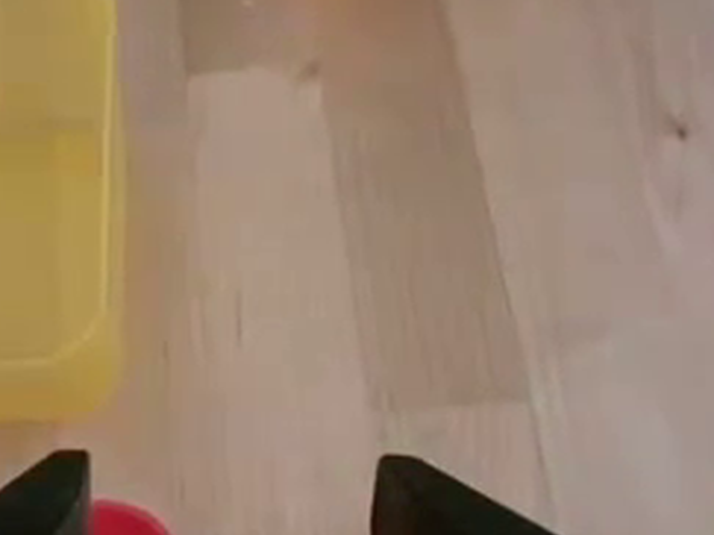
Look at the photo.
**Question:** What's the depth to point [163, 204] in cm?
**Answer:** 32 cm, roughly.

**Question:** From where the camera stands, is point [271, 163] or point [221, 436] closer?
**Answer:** Point [221, 436] sits closer.

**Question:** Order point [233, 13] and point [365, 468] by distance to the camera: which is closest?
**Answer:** That's point [365, 468].

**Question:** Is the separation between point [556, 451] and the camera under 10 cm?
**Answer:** No.

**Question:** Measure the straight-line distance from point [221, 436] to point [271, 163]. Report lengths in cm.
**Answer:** Estimated: 10 cm.

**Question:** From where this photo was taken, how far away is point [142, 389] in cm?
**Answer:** I'd estimate 29 cm.

